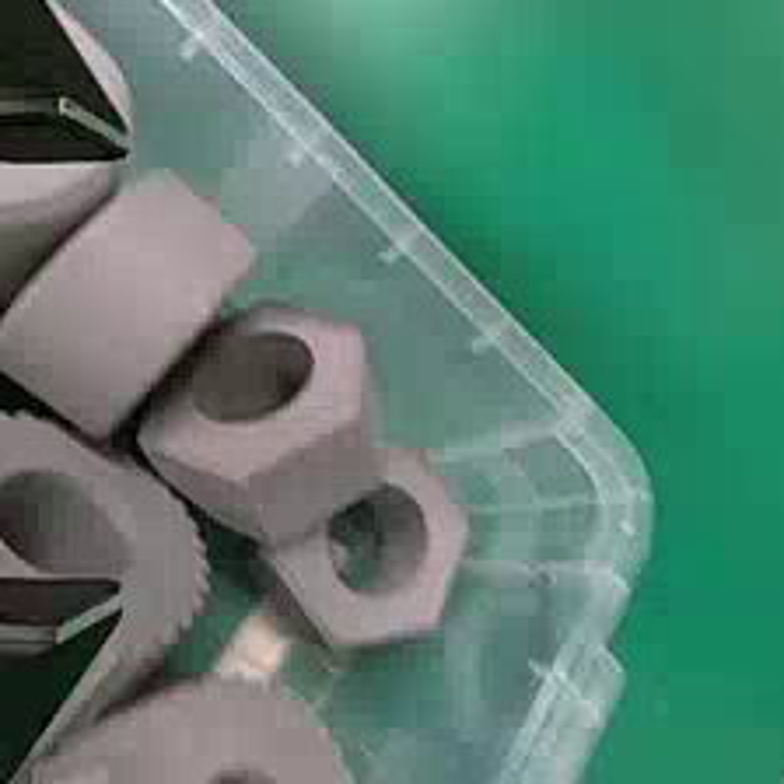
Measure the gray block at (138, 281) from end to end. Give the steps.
Physical size ≈ 9.0 cm
Edges: (38, 393), (209, 203)
Apparent size = √((209 - 38)² + (393 - 203)²) = 256 px
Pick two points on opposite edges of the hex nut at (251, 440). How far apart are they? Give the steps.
Physical size ≈ 8.7 cm
Edges: (180, 491), (366, 360)
Apparent size = √((366 - 180)² + (491 - 360)²) = 228 px
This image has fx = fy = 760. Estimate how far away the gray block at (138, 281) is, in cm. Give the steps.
Depth = focal length × physical size / apparent size = 760 × 9.0 / 256 = 26.7 cm
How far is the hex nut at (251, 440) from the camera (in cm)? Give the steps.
Depth = focal length × physical size / apparent size = 760 × 8.7 / 228 = 29.0 cm
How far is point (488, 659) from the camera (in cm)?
30.3
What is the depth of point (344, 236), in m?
0.29
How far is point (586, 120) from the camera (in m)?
0.56
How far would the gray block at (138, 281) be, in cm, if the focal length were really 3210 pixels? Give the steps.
Depth = focal length × physical size / apparent size = 3210 × 9.0 / 256 = 112.9 cm
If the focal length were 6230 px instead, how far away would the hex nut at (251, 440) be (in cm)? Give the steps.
Depth = focal length × physical size / apparent size = 6230 × 8.7 / 228 = 237.7 cm
